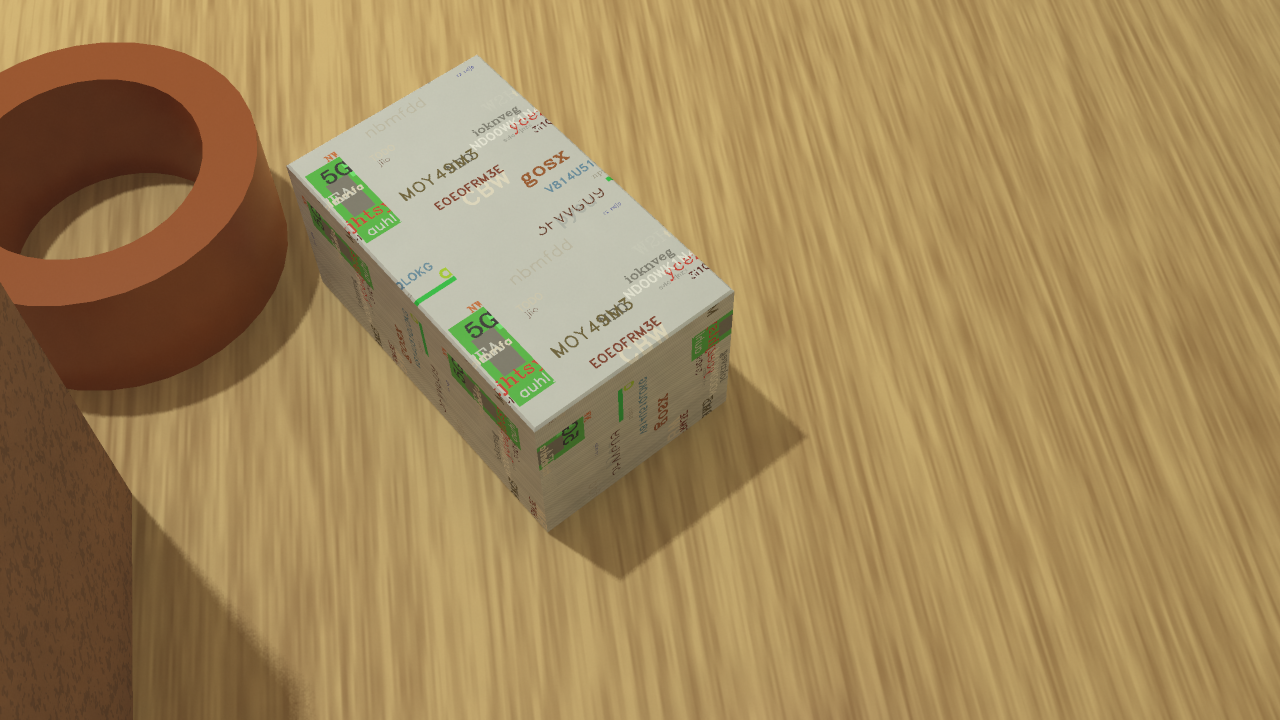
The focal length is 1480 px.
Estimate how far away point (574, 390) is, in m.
0.410
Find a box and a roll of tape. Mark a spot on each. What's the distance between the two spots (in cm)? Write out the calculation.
Box: at (517, 286), depth ≈ 43.0 cm
Roll of tape: at (173, 268), depth ≈ 45.2 cm
Difference in the image plane ≈ 10.7 cm
Depth difference = 45.2 − 43.0 = 2.2 cm
Distance = √(difference in the image plane² + depth difference²) = √(10.7² + 2.2²) = 10.9 cm
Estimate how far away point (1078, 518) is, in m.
0.456
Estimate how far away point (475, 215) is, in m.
0.444
